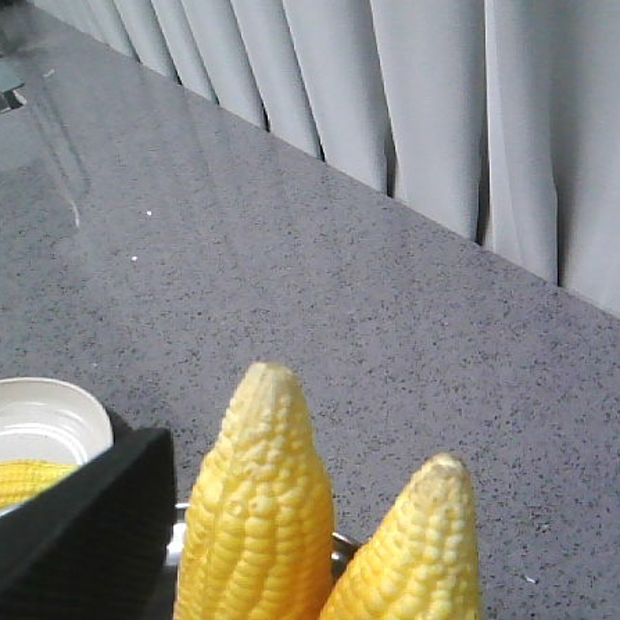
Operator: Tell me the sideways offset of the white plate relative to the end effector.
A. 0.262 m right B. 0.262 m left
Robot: B
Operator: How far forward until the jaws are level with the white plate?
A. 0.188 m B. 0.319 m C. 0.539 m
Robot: B
